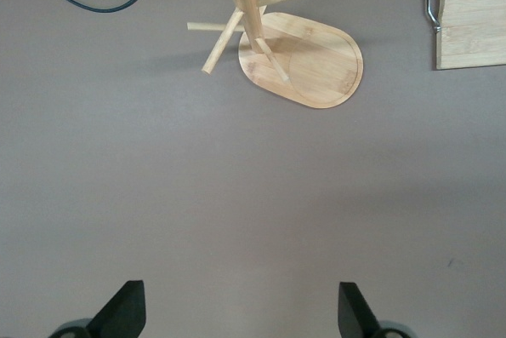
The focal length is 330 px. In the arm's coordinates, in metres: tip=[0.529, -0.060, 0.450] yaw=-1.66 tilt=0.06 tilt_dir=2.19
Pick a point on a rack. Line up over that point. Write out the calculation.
Rack: at (247, 12)
Where the gripper would land: (268, 178)
Error right in the picture ≈ -0.013 m
Error up in the picture ≈ 0.211 m
Picture right, in the arm's axes = (cos(yaw), sin(yaw)) = (cos(-1.66), sin(-1.66)) = (-0.089, -0.996)
Picture up, in the arm's axes = (-sin(yaw), cos(yaw)) = (0.996, -0.089)
Move = error right × picture right + error up × picture up = -0.013 × (-0.089, -0.996) + 0.211 × (0.996, -0.089) = (0.211, -0.006) m
Goal = tip + move = (0.529, -0.060) + (0.211, -0.006) = (0.740, -0.066) m
Length of the move = √(0.211² + (-0.006)²) = 0.211 m
Lined up before moving (within 0.02 m)? 0.211 ≥ 0.02, so no
